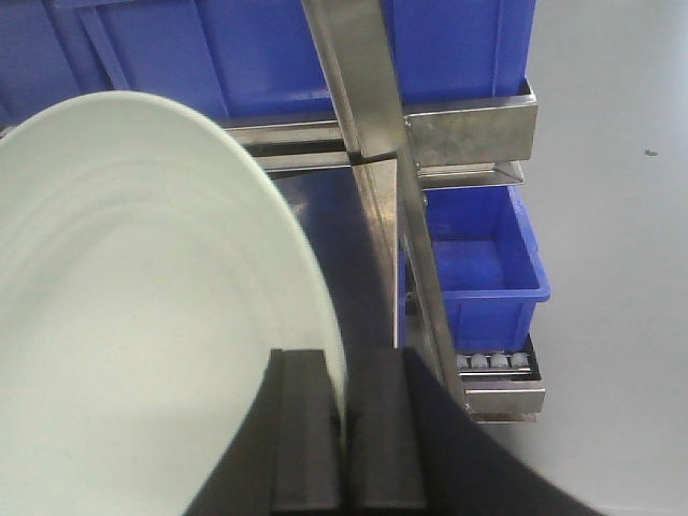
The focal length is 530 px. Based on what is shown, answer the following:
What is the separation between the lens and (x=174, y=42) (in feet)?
1.79

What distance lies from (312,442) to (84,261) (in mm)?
124

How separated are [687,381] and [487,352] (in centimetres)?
45.7

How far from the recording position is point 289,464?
0.08 m

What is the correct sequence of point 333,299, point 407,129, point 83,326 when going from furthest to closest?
point 407,129
point 333,299
point 83,326

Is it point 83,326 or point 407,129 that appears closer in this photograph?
point 83,326

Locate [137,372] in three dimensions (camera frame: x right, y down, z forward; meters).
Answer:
(-0.064, 0.041, 0.166)

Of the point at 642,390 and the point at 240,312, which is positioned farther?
the point at 642,390

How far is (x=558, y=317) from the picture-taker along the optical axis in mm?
1286

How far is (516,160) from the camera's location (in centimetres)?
59.9

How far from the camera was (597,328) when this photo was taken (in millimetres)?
1241

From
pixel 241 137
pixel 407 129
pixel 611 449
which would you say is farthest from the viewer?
pixel 611 449

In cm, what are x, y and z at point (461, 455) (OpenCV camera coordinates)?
(1.7, 3.1, 7.8)

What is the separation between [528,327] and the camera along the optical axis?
0.95m

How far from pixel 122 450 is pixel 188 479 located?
1.07 inches

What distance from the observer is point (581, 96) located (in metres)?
1.95

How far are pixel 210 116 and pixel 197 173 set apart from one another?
479mm

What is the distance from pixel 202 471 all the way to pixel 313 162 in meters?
0.45

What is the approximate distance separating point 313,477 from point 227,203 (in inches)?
3.40

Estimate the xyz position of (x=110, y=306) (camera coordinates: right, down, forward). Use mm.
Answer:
(-75, 21, 173)

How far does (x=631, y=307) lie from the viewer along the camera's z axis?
4.133 ft

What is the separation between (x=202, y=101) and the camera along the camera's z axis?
58.5 centimetres

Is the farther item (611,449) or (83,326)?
(611,449)
